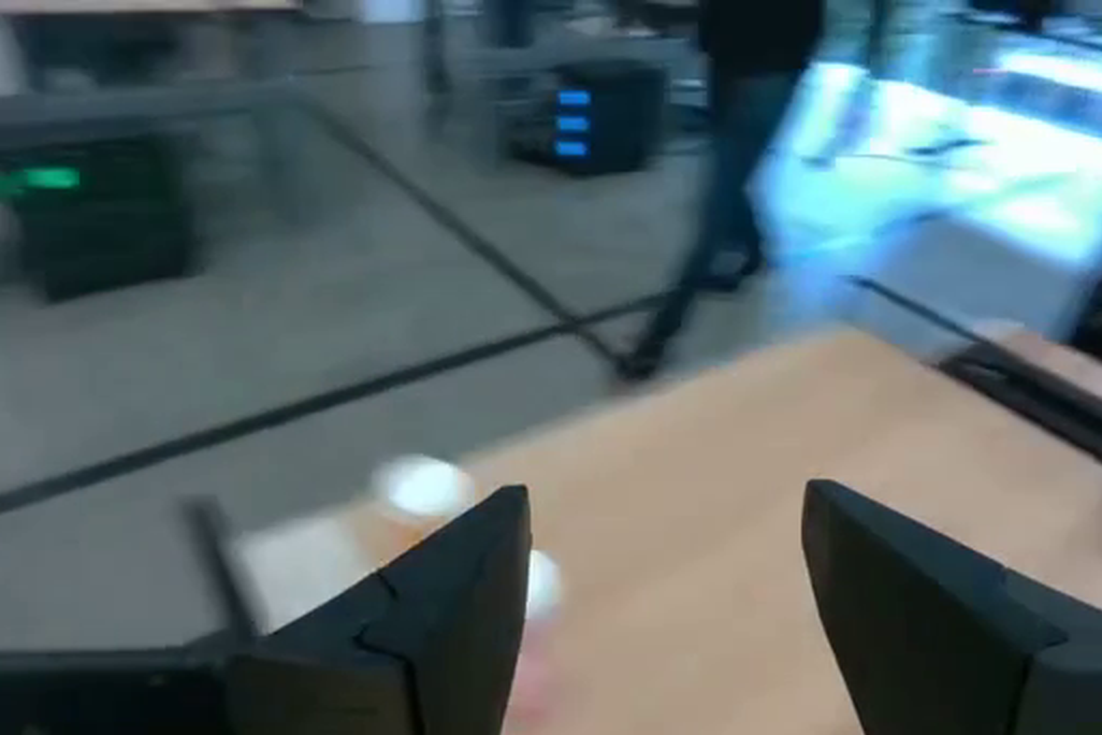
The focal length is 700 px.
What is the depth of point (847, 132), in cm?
412.6
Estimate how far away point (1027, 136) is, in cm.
392.3
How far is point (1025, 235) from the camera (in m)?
3.197
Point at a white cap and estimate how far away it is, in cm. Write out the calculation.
Pixel: (419, 484)
Edges: (423, 456), (423, 519)
Span in pixels = 519 − 456 = 63 px
True span ≈ 2.3 cm
Depth = focal length × true span ÷ span in pixels = 700 × 2.3 ÷ 63 = 25.6 cm
